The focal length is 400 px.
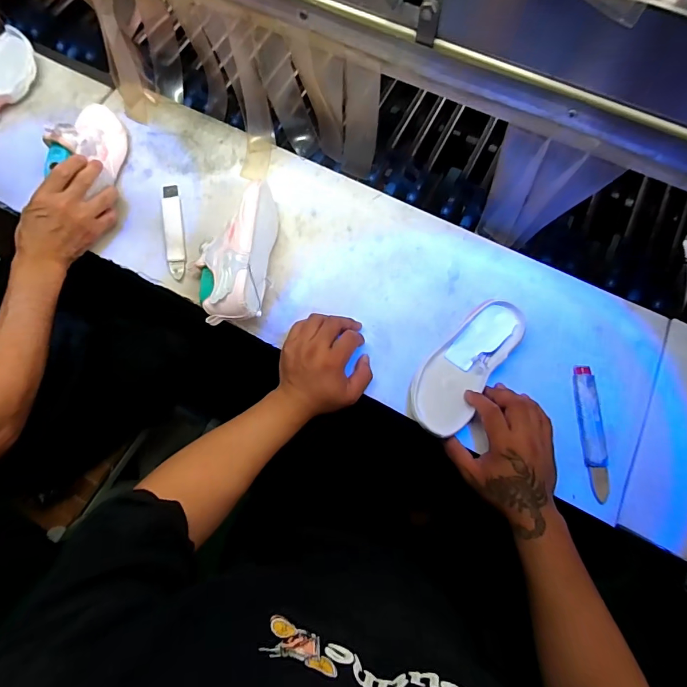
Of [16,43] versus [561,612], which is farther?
[16,43]

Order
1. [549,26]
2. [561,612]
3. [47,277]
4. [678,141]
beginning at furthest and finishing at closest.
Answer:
[549,26] > [47,277] > [561,612] > [678,141]

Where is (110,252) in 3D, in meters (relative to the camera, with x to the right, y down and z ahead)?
(-0.351, -0.138, 0.603)

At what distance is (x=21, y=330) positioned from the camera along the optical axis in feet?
1.606

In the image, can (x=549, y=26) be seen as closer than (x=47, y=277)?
No

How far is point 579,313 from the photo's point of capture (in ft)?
1.857

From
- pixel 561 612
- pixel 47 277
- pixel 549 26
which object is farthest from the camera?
pixel 549 26

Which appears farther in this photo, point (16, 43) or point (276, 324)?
point (16, 43)

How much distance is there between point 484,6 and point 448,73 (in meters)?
0.486

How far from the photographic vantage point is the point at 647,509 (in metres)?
0.489

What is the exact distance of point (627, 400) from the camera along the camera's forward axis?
1.739 feet

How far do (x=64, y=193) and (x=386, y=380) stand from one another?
0.502 m

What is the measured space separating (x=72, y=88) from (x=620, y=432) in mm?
1025

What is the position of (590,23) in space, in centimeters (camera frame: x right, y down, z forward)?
(39.2, -51.0, 62.0)

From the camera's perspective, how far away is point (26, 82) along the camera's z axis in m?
0.665

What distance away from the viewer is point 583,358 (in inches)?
21.56

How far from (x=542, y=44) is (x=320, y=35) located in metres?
0.484

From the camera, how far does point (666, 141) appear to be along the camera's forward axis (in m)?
0.370

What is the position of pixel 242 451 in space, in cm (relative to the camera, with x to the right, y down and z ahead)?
(-11.5, 12.1, 46.5)

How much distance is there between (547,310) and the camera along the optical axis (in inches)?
22.09

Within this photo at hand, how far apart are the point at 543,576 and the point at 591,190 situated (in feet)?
1.386

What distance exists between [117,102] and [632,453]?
0.954 metres

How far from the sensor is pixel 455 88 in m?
0.421
